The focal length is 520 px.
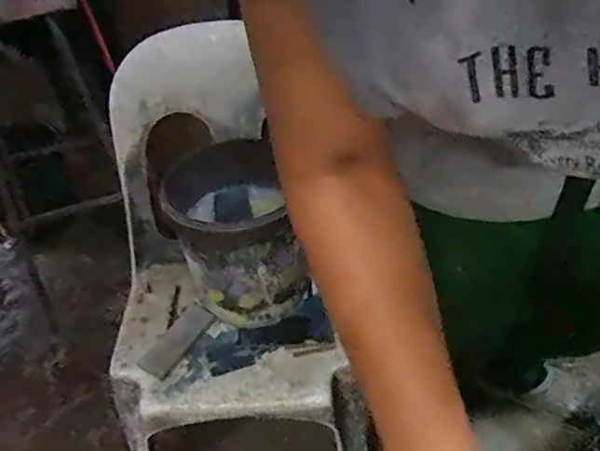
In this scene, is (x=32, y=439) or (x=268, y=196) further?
(x=32, y=439)

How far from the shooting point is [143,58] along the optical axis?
0.88 metres

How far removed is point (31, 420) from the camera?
120.7 centimetres

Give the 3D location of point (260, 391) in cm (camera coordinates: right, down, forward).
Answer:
(-5.9, 24.9, 77.7)

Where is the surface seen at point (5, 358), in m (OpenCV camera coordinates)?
(-0.779, 0.351, 1.372)

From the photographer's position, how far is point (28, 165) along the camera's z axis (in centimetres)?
148.2

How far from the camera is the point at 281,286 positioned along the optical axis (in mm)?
831

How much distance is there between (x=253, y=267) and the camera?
785mm

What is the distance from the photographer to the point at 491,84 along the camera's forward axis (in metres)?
0.24

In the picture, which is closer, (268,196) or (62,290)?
(268,196)

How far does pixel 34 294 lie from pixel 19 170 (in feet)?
1.20

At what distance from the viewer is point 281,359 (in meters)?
0.83

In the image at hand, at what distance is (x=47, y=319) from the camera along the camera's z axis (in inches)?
60.66

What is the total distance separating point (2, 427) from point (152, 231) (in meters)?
0.62

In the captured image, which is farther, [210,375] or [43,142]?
[43,142]

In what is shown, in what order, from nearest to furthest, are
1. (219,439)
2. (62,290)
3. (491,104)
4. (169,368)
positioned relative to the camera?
1. (491,104)
2. (169,368)
3. (219,439)
4. (62,290)

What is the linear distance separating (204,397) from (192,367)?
65 millimetres

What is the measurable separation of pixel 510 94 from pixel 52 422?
1.29 m

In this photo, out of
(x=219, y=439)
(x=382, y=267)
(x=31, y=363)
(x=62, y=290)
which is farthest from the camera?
(x=62, y=290)

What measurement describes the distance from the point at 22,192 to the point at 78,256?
26.1cm

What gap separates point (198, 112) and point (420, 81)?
792 mm

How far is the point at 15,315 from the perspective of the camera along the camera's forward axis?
149.8 cm

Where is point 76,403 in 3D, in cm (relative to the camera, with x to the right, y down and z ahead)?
(-54.1, 43.0, 125.7)
